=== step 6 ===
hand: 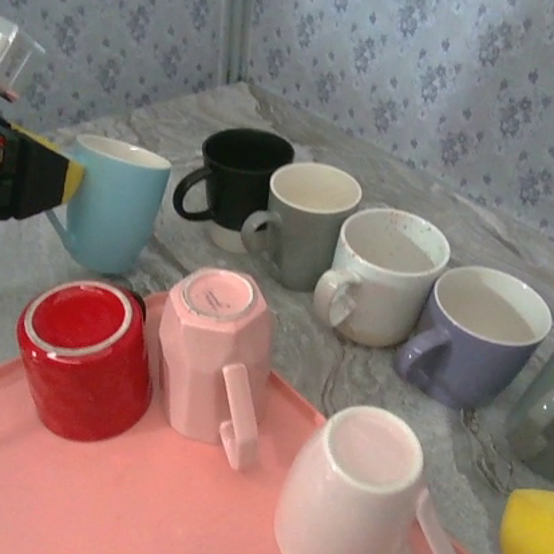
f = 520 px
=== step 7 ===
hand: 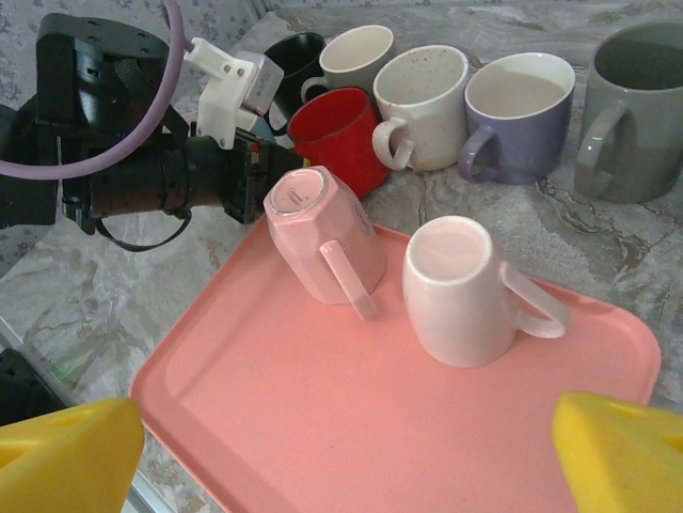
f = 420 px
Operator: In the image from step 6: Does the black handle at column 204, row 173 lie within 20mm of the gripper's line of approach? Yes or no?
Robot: no
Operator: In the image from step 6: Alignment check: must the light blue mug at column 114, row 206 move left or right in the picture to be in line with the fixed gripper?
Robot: right
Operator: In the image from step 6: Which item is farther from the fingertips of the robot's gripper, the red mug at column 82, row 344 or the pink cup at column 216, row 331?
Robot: the red mug
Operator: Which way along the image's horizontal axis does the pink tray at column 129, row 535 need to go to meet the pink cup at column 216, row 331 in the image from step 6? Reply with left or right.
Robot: right
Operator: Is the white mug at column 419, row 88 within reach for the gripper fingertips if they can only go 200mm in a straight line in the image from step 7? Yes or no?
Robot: no
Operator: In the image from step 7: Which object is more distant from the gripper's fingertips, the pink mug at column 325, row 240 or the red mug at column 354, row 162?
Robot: the red mug
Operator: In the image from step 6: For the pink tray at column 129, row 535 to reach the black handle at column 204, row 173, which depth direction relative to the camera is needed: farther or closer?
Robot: farther
